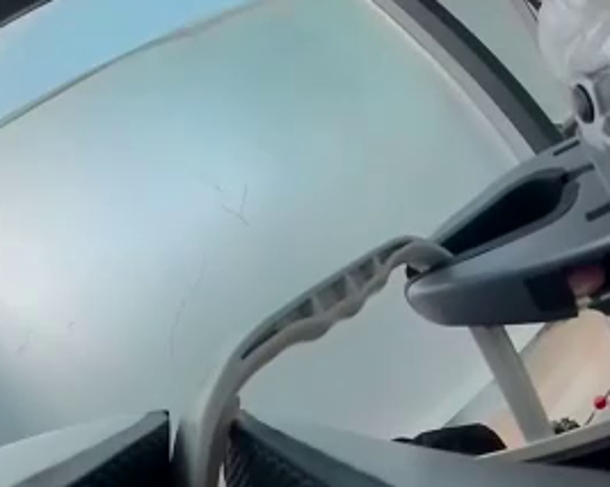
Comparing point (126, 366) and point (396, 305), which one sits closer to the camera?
point (126, 366)

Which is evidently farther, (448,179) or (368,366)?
(448,179)

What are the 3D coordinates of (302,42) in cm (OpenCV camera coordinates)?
(2.0, -58.9, 95.9)

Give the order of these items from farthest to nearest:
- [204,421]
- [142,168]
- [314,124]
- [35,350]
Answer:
[314,124] → [142,168] → [35,350] → [204,421]

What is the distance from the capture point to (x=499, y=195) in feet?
0.594

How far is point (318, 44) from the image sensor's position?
96.9 cm

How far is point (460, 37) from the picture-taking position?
0.947 meters

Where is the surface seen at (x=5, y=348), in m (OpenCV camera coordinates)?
(-0.640, 0.245, 0.551)

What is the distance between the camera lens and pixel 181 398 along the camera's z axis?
0.628 meters

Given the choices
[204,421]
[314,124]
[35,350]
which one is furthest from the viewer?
[314,124]

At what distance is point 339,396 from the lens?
2.309 feet

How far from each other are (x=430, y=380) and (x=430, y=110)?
709 millimetres

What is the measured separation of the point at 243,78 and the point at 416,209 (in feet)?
1.829

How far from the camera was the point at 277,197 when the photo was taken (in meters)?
0.798

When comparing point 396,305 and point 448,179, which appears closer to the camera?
point 396,305

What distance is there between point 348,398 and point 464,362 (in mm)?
293

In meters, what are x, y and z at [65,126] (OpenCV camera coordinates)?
(-0.605, -0.317, 0.724)

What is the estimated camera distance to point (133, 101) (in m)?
0.787

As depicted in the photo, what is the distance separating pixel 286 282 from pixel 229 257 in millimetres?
134

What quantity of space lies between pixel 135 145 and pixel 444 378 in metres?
0.904

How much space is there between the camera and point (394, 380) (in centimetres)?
74.1

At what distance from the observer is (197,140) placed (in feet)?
2.604

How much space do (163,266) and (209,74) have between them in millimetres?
544
